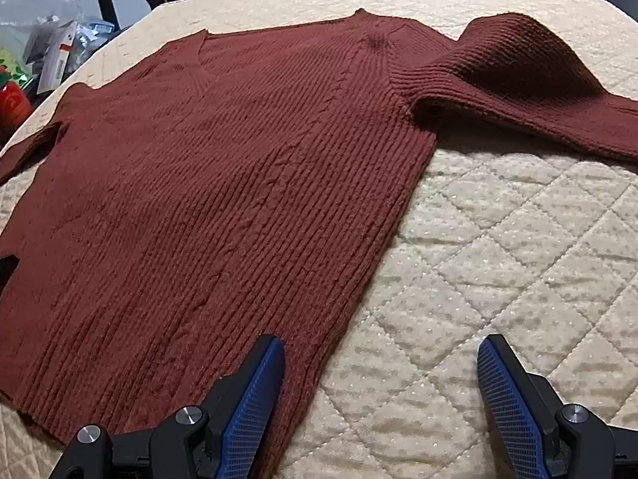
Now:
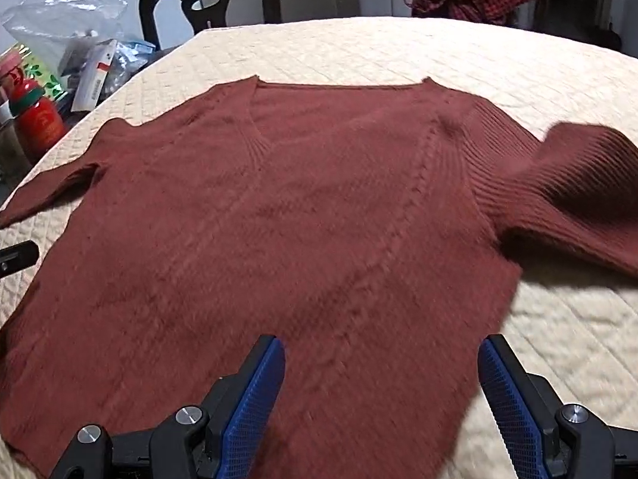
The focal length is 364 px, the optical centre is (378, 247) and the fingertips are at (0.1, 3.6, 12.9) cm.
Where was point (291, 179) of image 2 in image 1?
[230, 98]
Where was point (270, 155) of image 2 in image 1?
[213, 85]
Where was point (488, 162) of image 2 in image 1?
[409, 61]
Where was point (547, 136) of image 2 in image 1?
[464, 33]
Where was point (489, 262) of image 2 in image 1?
[403, 132]
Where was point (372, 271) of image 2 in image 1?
[292, 149]
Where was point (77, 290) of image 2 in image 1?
[41, 222]
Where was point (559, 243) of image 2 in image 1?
[469, 108]
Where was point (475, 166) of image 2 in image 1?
[395, 65]
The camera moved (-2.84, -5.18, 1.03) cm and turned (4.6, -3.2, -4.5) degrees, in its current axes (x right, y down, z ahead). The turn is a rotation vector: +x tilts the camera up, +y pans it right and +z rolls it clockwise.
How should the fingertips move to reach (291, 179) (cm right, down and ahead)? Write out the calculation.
Same point in image 1: (230, 98)
Lens distortion: too large to triangulate
Depth: about 23.7 cm
Right of the camera: about -5.8 cm
Down from the camera: about -4.5 cm
Offset = (right, down, depth) - fingertips = (-5.8, -4.5, 23.7) - (0.1, 3.6, 12.9) = (-5.9, -8.1, 10.8) cm
Between the fingers? no
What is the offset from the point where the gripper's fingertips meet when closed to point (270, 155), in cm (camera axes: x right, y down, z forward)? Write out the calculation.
Same point in image 1: (213, 85)
Lens distortion: too large to triangulate
Depth: about 26.1 cm
Right of the camera: about -8.2 cm
Down from the camera: about -6.9 cm
Offset = (right, down, depth) - fingertips = (-8.2, -6.9, 26.1) - (0.1, 3.6, 12.9) = (-8.3, -10.5, 13.2) cm
Between the fingers? no
